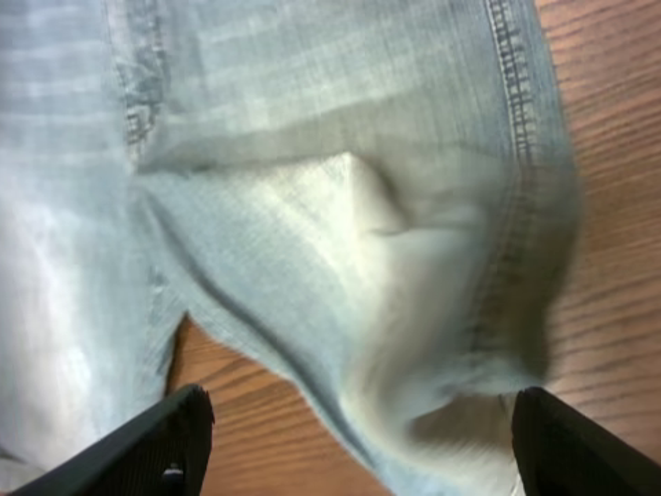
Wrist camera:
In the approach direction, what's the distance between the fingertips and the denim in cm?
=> 18.9 centimeters
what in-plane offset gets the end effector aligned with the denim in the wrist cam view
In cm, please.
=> left: 5.3 centimeters, up: 0.3 centimeters
